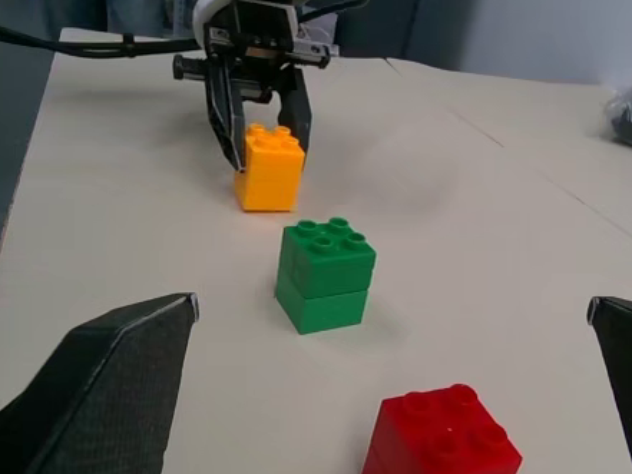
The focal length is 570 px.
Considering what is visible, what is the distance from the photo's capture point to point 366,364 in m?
0.229

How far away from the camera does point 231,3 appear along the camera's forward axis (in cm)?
33.8

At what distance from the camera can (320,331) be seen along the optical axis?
9.61 inches

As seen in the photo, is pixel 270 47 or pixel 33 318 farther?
pixel 270 47

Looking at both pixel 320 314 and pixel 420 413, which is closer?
pixel 420 413

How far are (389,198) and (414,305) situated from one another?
119mm

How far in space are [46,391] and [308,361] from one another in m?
0.166

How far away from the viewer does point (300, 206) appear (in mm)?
342

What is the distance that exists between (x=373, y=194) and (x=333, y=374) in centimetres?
17.9

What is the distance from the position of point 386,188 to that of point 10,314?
0.240 m

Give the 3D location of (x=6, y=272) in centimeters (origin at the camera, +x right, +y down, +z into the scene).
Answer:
(-13.0, 1.5, 24.8)

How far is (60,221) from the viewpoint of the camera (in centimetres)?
29.2

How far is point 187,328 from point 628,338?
0.073 metres

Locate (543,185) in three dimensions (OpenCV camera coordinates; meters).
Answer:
(0.184, -0.042, 0.448)

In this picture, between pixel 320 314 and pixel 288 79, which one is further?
pixel 288 79

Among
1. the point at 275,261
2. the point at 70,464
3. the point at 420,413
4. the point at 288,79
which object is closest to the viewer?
the point at 70,464

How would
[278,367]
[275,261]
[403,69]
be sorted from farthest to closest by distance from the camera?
[403,69]
[275,261]
[278,367]

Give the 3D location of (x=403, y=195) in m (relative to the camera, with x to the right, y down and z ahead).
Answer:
(0.059, -0.028, 0.382)

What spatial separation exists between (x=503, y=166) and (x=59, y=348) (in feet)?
1.469

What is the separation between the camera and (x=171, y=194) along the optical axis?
0.333m

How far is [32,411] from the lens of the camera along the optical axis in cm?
6.2

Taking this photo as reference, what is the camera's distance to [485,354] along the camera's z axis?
243mm

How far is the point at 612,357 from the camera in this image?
0.091 m
